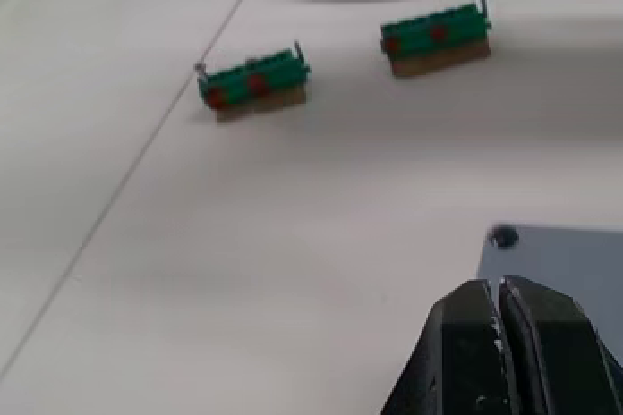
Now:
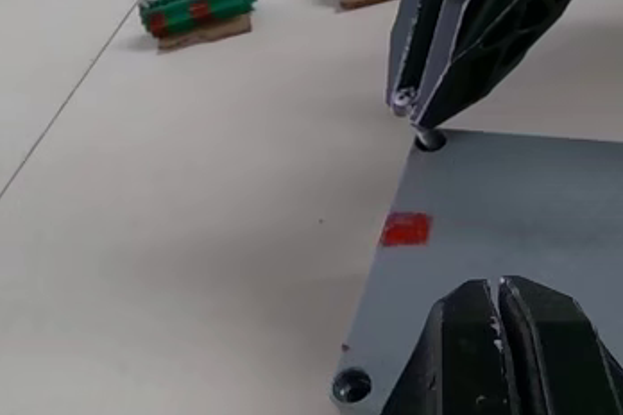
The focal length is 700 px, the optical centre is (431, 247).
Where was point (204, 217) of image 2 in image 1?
[271, 295]
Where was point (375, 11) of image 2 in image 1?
[431, 81]
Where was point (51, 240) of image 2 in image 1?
[118, 319]
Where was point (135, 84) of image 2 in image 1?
[195, 158]
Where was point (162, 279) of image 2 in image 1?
[231, 360]
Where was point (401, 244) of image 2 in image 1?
hidden
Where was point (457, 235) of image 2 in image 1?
hidden
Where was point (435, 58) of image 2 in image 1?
moved
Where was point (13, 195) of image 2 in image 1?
[80, 272]
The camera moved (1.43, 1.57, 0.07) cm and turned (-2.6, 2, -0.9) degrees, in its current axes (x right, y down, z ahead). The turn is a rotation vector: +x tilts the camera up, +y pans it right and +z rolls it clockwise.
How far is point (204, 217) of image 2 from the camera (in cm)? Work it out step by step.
Same point in image 1: (271, 295)
Lens distortion: small
Corrected for the turn = (271, 295) rotated by (2.6, -2, 0.9) degrees = (245, 261)
Parallax in y = 261 - 217 = 44 px
Pixels from centre = 261 - 247 = 14 px
Depth = (focal length × move down - pixels from centre × move ahead) / parallax = (700 × 1.57 - 14 × 0.07) / 44 = (1099 - 0.98) / 44 = 1098.02 / 44 = 25.0 cm
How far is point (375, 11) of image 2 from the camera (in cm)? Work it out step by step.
Same point in image 1: (431, 81)
Lens distortion: small
Corrected for the turn = (431, 81) rotated by (2.6, -2, 0.9) degrees = (409, 47)
Parallax in y = 47 - 11 = 36 px
Pixels from centre = 47 - 247 = -200 px
Depth = (focal length × move down - pixels from centre × move ahead) / parallax = (700 × 1.57 - (-200) × 0.07) / 36 = (1099 - (-14)) / 36 = 1113 / 36 = 30.9 cm
